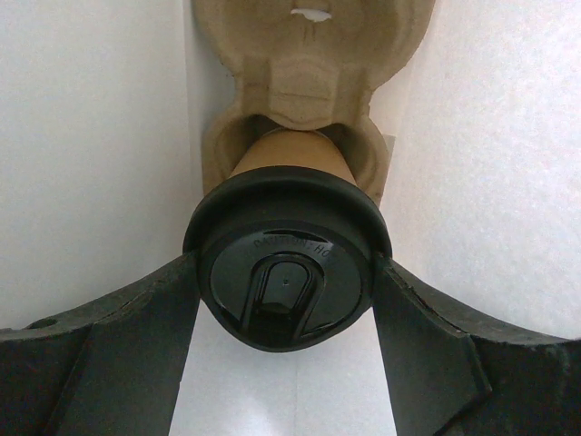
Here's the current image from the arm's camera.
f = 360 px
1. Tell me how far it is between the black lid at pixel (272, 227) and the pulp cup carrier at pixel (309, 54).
I get 8.3 centimetres.
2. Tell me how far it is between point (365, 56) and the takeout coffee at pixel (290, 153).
I get 5.5 centimetres.
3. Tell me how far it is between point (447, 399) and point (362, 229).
I get 6.9 centimetres.
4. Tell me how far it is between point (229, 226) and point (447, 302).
I get 7.2 centimetres.
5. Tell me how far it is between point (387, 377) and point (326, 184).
I get 6.9 centimetres.
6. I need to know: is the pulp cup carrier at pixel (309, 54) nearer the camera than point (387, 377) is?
no
